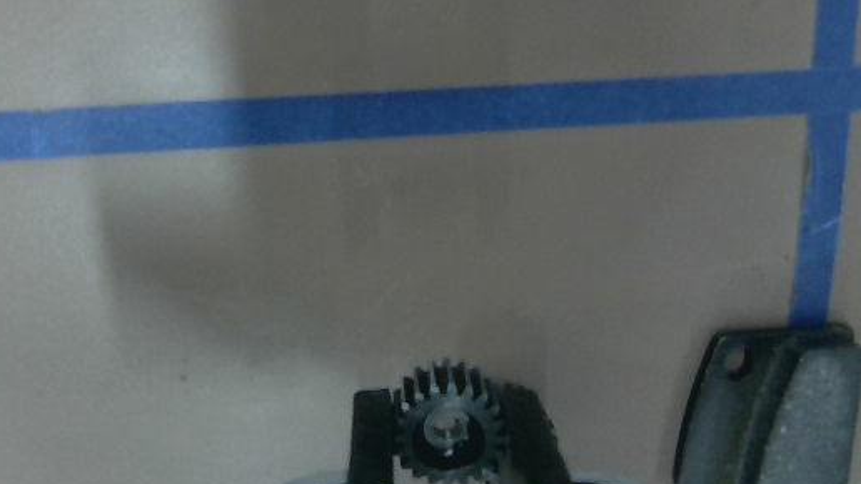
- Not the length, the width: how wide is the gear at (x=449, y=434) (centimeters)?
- 2.0 centimeters.
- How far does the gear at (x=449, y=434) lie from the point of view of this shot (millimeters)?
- 157 millimeters.
